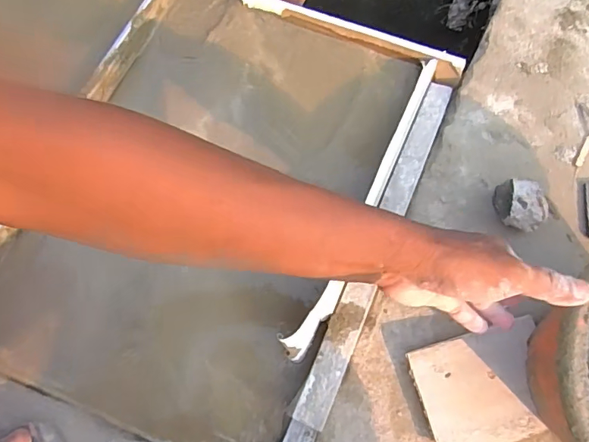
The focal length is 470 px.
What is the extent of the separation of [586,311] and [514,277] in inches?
3.88

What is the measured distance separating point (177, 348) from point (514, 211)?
38.1cm

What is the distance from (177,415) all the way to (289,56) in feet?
1.454

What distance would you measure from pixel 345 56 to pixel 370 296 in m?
0.317

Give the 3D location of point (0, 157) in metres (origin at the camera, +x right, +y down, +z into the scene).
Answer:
(-0.121, -0.026, 0.193)

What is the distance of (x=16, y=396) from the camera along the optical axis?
50.0 centimetres

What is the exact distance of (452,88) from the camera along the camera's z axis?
0.600 metres

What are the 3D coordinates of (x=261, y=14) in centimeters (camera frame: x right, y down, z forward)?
(-4.4, -27.8, 61.6)

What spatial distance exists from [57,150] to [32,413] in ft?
1.326

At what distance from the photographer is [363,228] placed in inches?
10.63

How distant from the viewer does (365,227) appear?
0.887 ft

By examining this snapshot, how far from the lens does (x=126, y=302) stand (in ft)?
1.666

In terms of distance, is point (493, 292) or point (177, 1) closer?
point (493, 292)

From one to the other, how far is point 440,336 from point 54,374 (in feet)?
1.316

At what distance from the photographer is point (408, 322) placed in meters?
0.501

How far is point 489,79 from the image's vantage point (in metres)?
0.579

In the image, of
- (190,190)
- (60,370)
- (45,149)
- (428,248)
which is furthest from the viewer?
(60,370)

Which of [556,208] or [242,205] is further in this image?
[556,208]

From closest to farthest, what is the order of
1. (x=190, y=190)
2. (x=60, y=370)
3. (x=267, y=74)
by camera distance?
(x=190, y=190) → (x=60, y=370) → (x=267, y=74)

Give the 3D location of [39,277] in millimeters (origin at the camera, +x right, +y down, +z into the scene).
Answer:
(-276, 60, 516)

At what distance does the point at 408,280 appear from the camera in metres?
0.297

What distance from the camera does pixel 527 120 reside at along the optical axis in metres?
0.562

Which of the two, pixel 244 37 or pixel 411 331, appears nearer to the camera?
pixel 411 331
